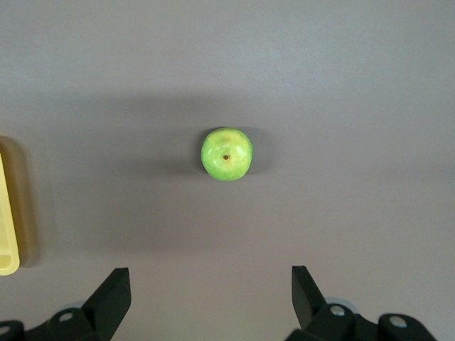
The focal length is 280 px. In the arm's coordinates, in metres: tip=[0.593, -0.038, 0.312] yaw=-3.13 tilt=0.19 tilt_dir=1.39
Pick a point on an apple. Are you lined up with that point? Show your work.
Apple: at (226, 153)
Spot straight below the gripper: (226, 162)
Gap right in the image ≈ 0.001 m
Gap up in the image ≈ 0.014 m
Image right, in the arm's axes = (cos(yaw), sin(yaw)) = (cos(-3.13), sin(-3.13)) = (-1.000, -0.012)
Image up, in the arm's axes = (-sin(yaw), cos(yaw)) = (0.012, -1.000)
Move = gap right × image right + gap up × image up = 0.001 × (-1.000, -0.012) + 0.014 × (0.012, -1.000) = (-0.001, -0.014) m
Target = tip + move = (0.593, -0.038) + (-0.001, -0.014) = (0.592, -0.052) m
Length of the move = √((-0.001)² + (-0.014)²) = 0.014 m
Lined up (within 0.02 m)? 0.014 < 0.02, so yes
